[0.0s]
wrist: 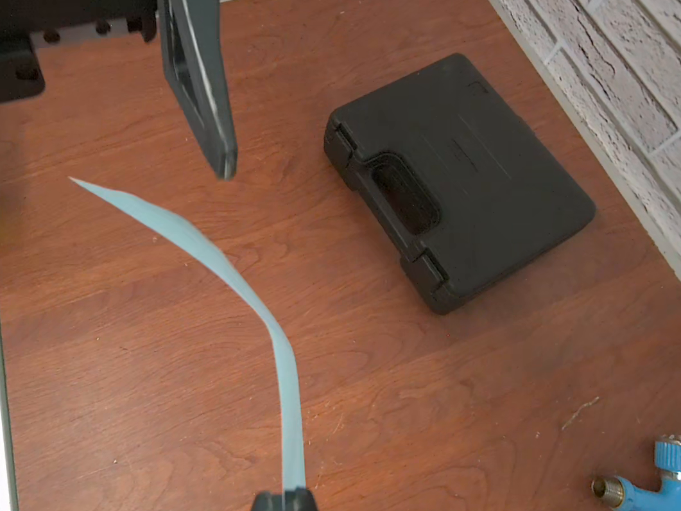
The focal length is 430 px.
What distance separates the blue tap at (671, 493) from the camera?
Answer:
about 41.4 cm
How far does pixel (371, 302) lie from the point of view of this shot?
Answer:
about 46.5 cm
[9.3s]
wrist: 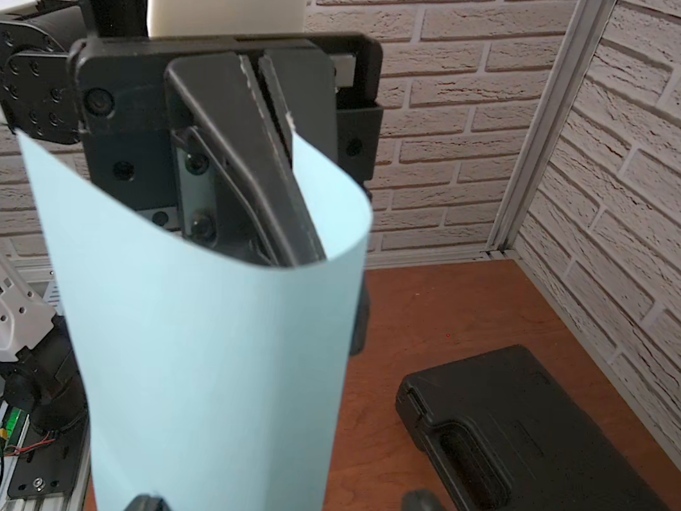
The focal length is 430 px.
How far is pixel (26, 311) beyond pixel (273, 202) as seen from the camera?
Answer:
about 33.1 cm
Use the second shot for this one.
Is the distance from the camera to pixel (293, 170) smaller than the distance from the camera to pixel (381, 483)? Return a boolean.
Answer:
true
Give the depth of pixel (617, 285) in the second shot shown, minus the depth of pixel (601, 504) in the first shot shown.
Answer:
25.8 cm
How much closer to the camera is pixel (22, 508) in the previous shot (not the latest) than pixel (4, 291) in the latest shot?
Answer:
6.7 cm
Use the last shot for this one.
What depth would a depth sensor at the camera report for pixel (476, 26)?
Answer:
about 68.2 cm
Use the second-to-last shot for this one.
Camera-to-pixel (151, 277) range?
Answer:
about 43.9 cm
